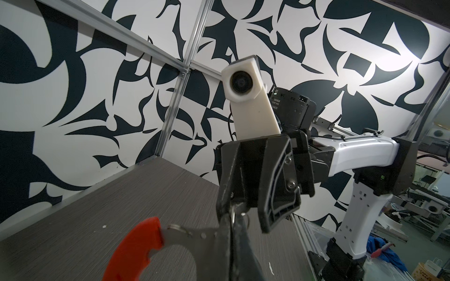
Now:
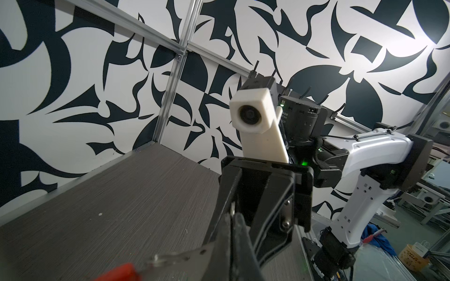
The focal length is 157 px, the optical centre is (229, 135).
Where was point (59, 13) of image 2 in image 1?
[80, 36]
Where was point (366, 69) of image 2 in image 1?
[359, 82]
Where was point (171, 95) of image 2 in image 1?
[174, 110]
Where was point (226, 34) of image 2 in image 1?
[227, 54]
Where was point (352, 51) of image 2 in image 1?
[344, 67]
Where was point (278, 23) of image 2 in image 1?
[275, 43]
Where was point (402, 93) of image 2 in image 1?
[394, 104]
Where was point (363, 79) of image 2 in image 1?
[357, 92]
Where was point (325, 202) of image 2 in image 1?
[330, 215]
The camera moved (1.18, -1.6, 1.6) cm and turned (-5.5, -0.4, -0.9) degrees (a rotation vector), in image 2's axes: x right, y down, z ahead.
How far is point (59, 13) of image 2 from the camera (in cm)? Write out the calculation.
In image 1: (80, 36)
Lens distortion: small, but non-square pixels can throw off triangulation
Depth by eye: about 28.2 cm
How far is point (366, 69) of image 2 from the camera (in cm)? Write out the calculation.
In image 1: (359, 82)
Lens distortion: small
With the camera's turn undone = (359, 82) rotated by (5.5, 0.4, 0.9) degrees = (367, 66)
Parallax in y = 66 - 69 = -3 px, too small to triangulate
Depth by eye: about 61.1 cm
